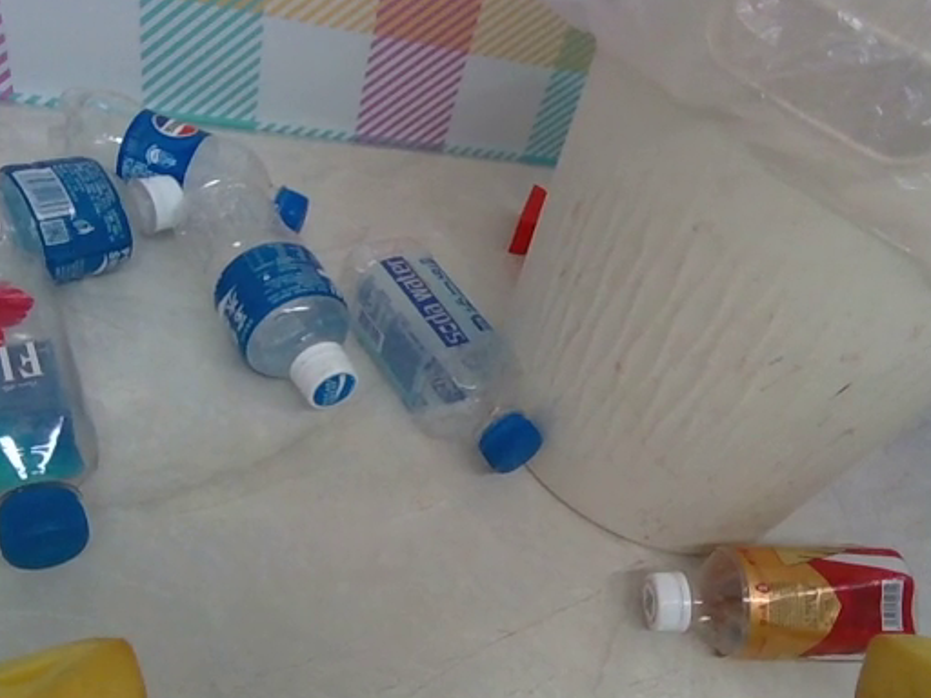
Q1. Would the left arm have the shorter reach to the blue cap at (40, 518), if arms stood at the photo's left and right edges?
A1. yes

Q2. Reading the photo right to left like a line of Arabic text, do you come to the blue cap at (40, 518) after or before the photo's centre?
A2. after

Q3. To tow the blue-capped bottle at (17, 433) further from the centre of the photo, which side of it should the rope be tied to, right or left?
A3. left

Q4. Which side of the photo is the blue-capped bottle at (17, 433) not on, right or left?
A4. right

